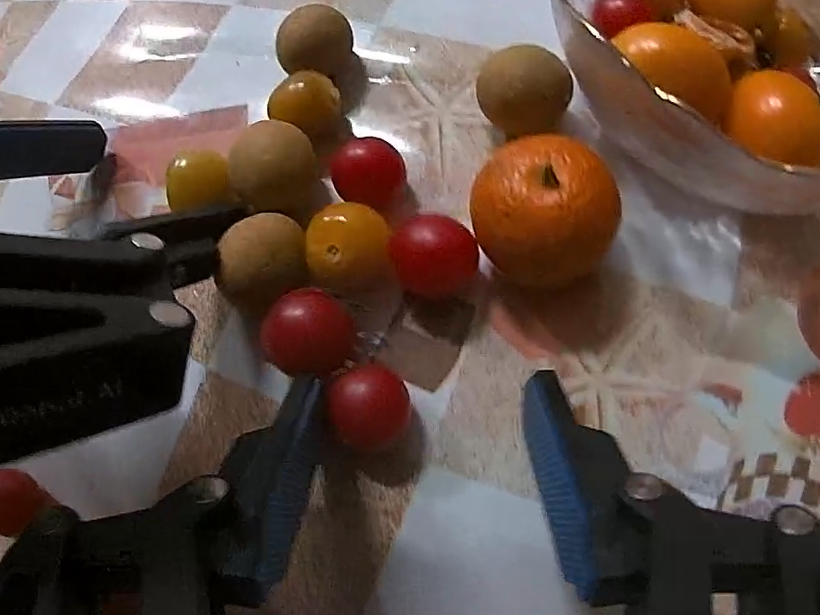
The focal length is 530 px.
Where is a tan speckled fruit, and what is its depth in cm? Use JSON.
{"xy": [264, 246], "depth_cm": 12.7}
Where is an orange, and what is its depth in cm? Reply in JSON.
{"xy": [682, 63], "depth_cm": 11.7}
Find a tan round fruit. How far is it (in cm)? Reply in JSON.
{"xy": [273, 169], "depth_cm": 13.2}
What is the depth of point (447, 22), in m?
0.172
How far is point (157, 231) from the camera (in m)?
0.111
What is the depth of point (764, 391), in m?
0.117
